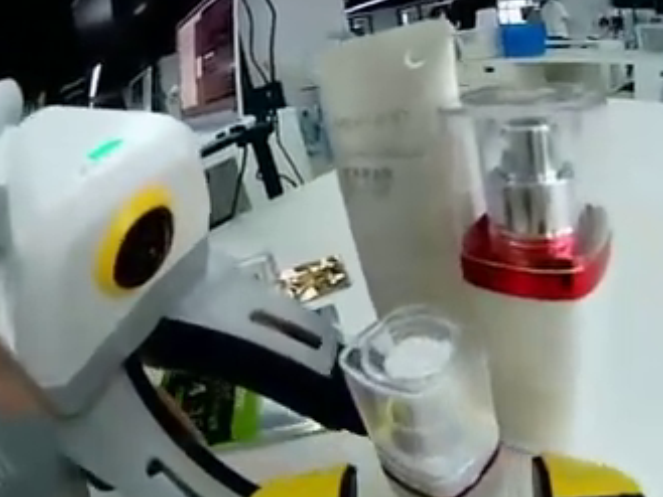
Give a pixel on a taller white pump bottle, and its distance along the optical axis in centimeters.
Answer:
[535, 298], 9.2 centimeters

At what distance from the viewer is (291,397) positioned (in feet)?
0.453

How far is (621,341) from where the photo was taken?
0.204 metres

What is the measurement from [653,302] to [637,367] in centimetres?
6.6

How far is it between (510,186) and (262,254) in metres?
0.333

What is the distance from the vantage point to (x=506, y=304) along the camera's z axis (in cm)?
9.9

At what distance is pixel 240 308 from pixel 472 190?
86 mm

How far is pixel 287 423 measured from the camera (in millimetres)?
239

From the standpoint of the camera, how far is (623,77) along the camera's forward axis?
10.482 feet

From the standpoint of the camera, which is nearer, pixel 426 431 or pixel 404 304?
pixel 426 431

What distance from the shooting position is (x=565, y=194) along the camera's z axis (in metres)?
0.087

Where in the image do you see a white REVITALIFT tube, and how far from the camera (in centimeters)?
(387,178), 12.9 centimeters

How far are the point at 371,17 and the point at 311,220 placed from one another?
5.330 meters

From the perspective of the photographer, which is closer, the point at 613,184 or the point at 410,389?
the point at 410,389

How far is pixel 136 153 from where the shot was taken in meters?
0.087

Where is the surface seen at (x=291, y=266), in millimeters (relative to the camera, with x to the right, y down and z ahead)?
(-42, 18, 437)

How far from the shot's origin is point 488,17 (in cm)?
245.0

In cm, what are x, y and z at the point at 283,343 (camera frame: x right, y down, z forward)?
(-1.7, 3.2, 14.2)

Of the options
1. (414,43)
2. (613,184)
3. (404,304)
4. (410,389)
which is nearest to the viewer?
(410,389)

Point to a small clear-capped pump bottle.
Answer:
(428, 439)
